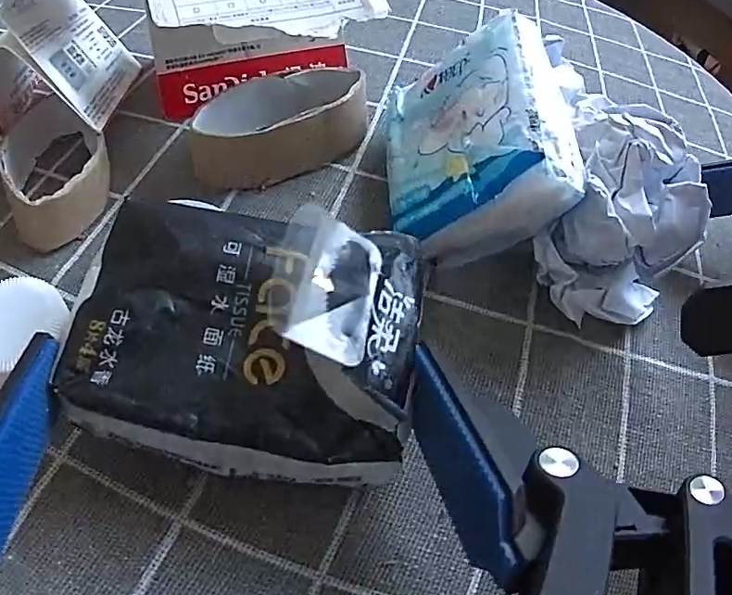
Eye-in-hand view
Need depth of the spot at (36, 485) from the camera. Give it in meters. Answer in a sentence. I'd estimate 0.110 m.
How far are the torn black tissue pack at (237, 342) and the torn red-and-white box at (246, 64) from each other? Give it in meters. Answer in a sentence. I'd say 0.130 m.
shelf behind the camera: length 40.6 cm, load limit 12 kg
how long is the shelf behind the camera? 40.6 cm
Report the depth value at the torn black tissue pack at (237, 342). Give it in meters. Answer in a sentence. I'd estimate 0.107 m.
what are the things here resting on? a grey cloth with white grid lines
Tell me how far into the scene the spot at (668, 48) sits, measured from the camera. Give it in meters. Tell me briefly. Roughly 0.282 m from the viewpoint.
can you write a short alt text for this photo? a gripper's blue fingers sit on either side of a black tissue pack, with crumpled paper and cardboard rings nearby.
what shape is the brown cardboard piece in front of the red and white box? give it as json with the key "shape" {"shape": "oval ring"}
